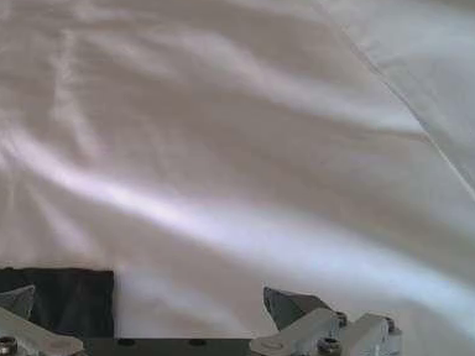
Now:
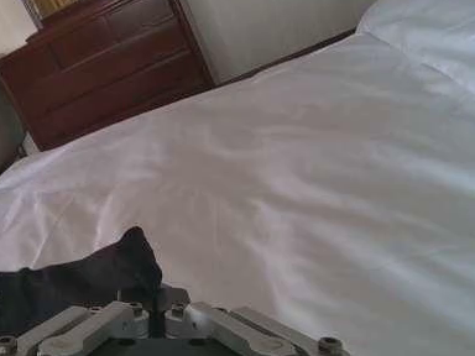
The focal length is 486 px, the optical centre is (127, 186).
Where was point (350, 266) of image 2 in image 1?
[106, 56]
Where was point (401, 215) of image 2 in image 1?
[148, 15]
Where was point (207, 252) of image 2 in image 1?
[24, 74]
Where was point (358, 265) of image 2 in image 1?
[110, 54]
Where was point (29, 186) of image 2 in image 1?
out of view
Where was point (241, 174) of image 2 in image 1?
[62, 13]
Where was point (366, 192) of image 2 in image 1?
[134, 4]
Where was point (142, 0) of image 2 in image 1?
out of view
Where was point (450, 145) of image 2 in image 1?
out of view
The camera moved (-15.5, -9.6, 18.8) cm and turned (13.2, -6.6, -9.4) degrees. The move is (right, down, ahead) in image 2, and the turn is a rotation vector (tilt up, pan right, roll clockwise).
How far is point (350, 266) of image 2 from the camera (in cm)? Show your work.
Match in image 1: (106, 56)
Lens distortion: small
Without the rotation = (106, 56) rotated by (-13.2, 6.6, 9.4) degrees = (174, 173)
Disparity in x = 174 − 350 = -176 px
Pixels from centre = 174 − 127 = 47 px
Depth = (focal length × move right − pixels from centre × move ahead) ÷ disparity = (486 × (-15.5) − 47 × 18.8) ÷ (-176) = (-7533 − 883.6) ÷ (-176) = -8416.6 ÷ (-176) = 47.8 cm
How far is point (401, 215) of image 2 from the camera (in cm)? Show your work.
Match in image 1: (148, 15)
Lens distortion: small
Without the rotation = (148, 15) rotated by (-13.2, 6.6, 9.4) degrees = (220, 141)
Disparity in x = 220 − 401 = -181 px
Pixels from centre = 220 − 127 = 93 px
Depth = (focal length × move right − pixels from centre × move ahead) ÷ disparity = (486 × (-15.5) − 93 × 18.8) ÷ (-181) = (-7533 − 1748.4) ÷ (-181) = -9281.4 ÷ (-181) = 51.3 cm
